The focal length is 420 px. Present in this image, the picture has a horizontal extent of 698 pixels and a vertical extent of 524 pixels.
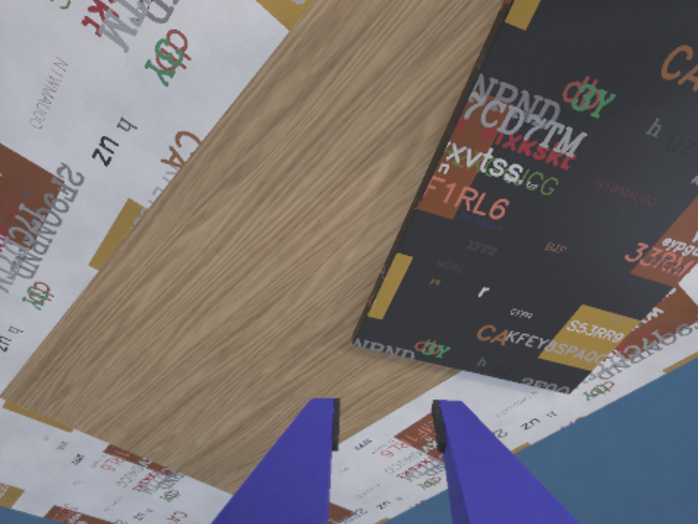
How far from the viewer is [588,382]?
11.79 inches

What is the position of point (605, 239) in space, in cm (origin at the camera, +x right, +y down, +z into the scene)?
(13.4, -1.2, 21.9)

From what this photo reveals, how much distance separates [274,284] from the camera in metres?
0.249

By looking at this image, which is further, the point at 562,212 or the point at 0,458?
the point at 0,458

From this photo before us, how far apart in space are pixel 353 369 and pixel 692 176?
21.8 centimetres

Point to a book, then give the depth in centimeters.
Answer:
(565,185), 20.2 centimeters

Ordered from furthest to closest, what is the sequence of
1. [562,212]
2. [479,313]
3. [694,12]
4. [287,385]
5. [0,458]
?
[0,458] → [287,385] → [479,313] → [562,212] → [694,12]

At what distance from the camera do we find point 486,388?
0.995ft

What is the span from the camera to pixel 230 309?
10.25 inches

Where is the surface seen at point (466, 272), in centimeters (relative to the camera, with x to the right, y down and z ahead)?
(6.5, 0.6, 23.2)

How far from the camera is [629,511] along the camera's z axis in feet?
5.830

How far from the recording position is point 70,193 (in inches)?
8.55

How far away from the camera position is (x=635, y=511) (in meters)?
1.777

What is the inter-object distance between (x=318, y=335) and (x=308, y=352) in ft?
0.055

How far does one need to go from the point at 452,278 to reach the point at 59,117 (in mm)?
207

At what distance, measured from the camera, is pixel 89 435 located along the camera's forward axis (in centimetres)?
33.6

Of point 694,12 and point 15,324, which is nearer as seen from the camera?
point 694,12

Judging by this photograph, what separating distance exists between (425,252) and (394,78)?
0.087 m
